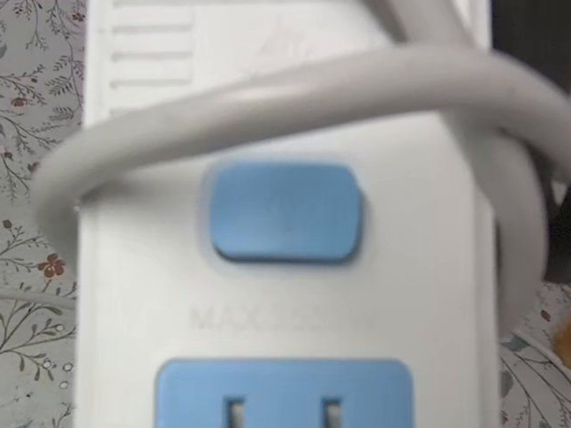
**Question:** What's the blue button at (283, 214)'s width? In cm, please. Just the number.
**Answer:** 1.2

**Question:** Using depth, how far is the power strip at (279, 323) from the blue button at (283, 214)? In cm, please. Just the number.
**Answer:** 1.3

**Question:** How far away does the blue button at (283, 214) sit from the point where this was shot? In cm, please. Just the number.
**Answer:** 7.4

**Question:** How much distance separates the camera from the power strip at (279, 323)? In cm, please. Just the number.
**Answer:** 7.4

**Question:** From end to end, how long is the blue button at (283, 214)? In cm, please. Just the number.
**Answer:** 2.0

